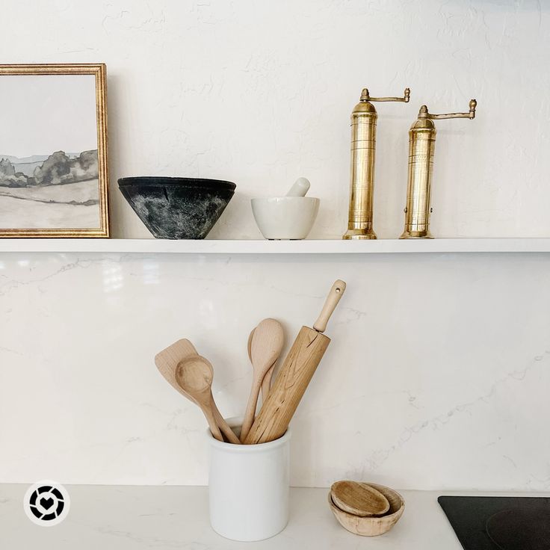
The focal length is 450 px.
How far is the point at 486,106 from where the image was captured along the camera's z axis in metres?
0.90

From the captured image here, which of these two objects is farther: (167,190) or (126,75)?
(126,75)

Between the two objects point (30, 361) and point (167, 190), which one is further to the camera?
point (30, 361)

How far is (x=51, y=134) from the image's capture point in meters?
0.88

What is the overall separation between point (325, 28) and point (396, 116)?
22 centimetres

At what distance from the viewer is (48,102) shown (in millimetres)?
874

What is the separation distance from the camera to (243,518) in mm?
803

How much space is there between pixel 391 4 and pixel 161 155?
1.75 ft

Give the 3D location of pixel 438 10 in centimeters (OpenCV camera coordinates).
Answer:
(32, -51, 88)

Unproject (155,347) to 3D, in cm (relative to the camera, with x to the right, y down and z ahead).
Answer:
(-25, 15, 96)

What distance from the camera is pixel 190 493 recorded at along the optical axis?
96cm

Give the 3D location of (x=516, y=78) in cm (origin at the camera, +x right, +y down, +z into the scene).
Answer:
(48, -39, 89)

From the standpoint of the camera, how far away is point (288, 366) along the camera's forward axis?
0.84 m

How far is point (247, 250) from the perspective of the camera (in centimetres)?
81

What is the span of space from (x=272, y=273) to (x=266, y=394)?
9.6 inches

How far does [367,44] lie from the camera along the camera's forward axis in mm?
885

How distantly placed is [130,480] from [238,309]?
0.45 metres

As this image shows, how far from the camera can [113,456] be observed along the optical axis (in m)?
0.99

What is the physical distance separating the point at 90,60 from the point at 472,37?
2.46 ft

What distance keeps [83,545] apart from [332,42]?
1.04 m
